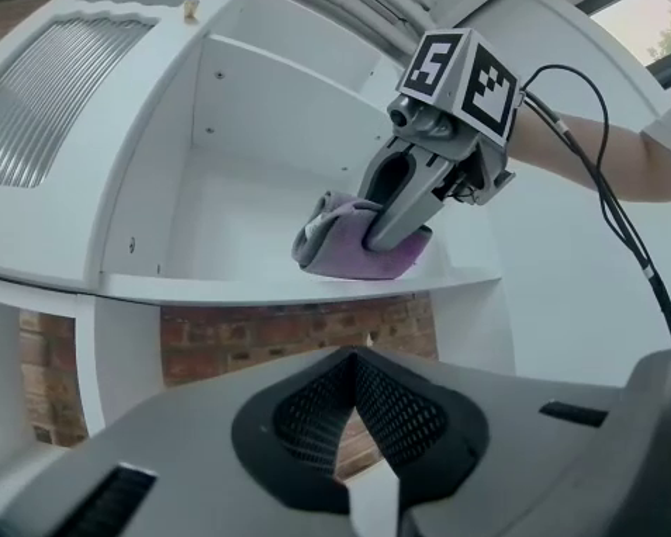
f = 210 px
> Tell me the distance between the camera and the spot at pixel (345,69). Answer in a sentence.
I'd say 0.465 m.
> Tell me: the spot at pixel (201,220) or the spot at pixel (355,207), which is nearer the camera? Answer in a sentence.
It looks like the spot at pixel (355,207) is nearer.
> I need the depth offset of the spot at pixel (483,332) relative to the spot at pixel (332,359), please. Tell me briefly.
Just about 0.425 m.
> How far does the camera sit from the spot at pixel (176,288)? Tell me briefly.
About 0.138 m.
> how far away is the spot at pixel (345,69) from the spot at pixel (405,229)
Answer in a sentence.
My estimate is 0.625 m.
